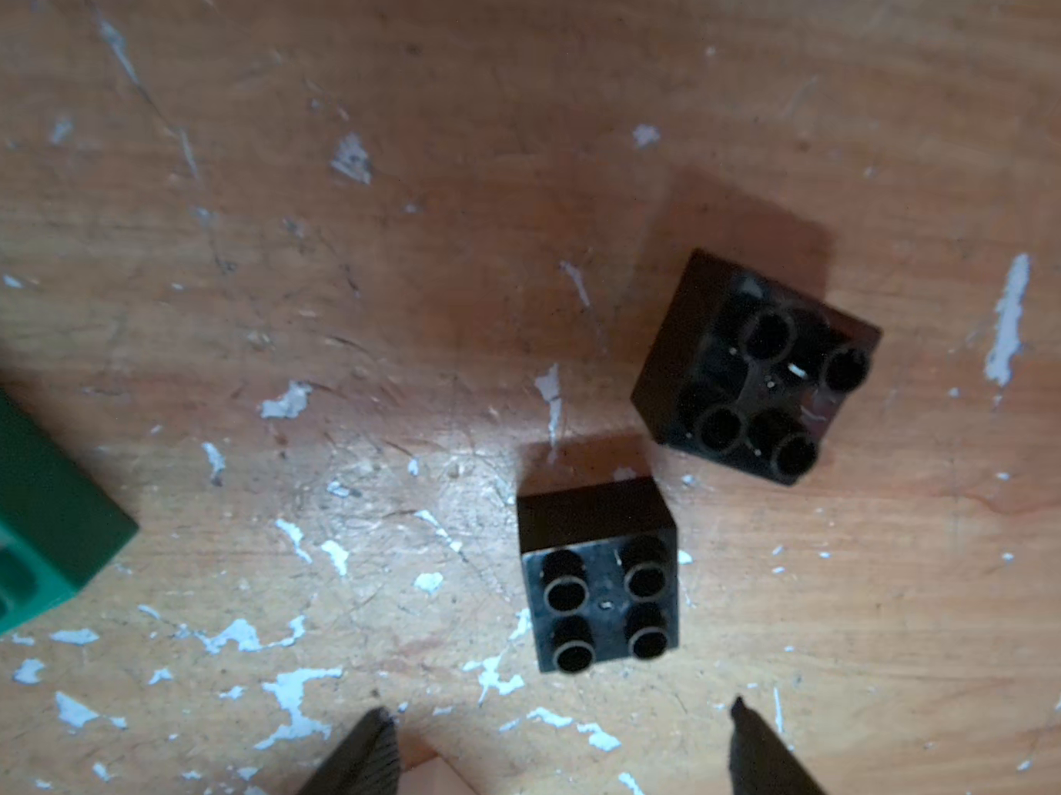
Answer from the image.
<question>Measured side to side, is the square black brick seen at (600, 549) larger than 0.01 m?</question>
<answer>yep</answer>
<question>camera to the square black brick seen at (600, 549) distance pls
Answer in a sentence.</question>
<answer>The estimated depth of the square black brick seen at (600, 549) from the camera is 0.102 m.</answer>
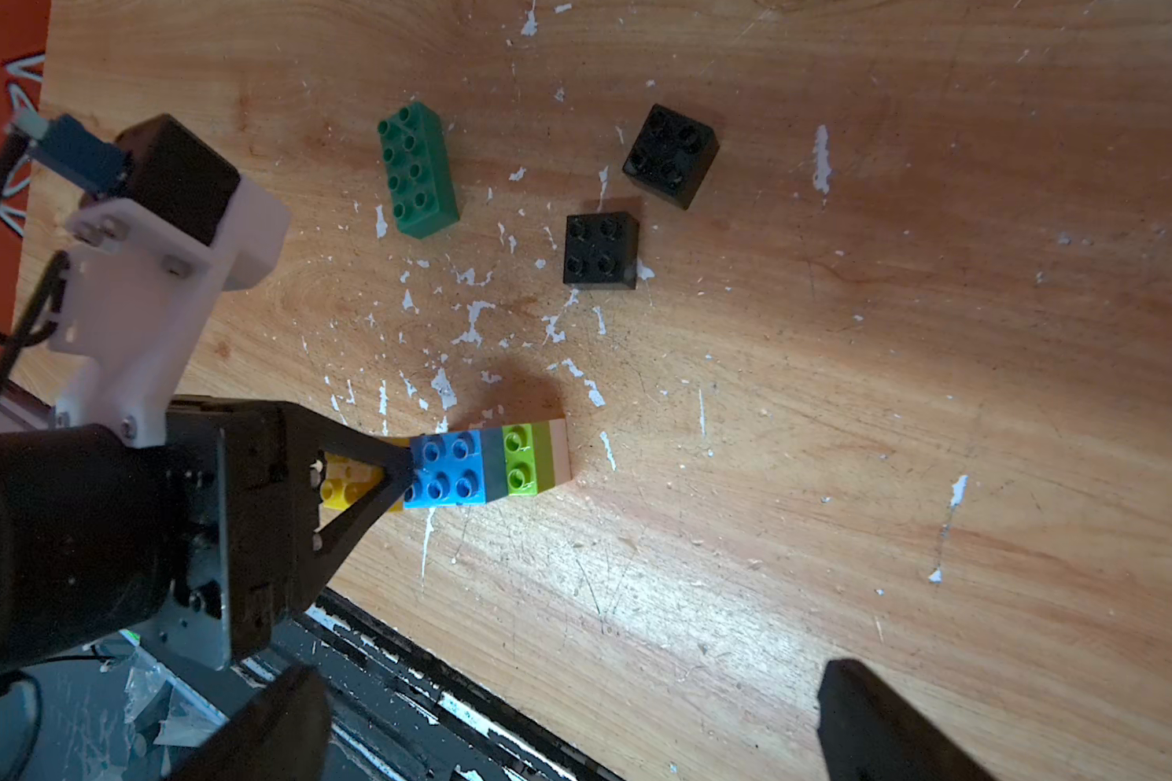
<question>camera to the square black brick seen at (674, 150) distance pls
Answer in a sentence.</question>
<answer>The estimated depth of the square black brick seen at (674, 150) from the camera is 0.242 m.</answer>
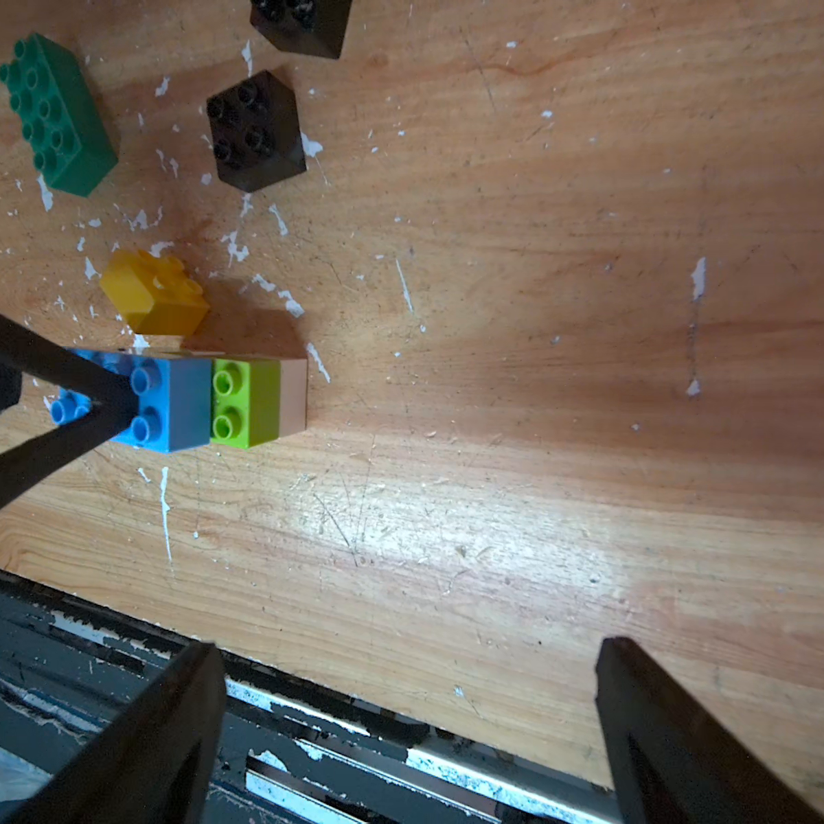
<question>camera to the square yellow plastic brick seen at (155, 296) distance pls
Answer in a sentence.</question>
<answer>The estimated depth of the square yellow plastic brick seen at (155, 296) from the camera is 0.202 m.</answer>
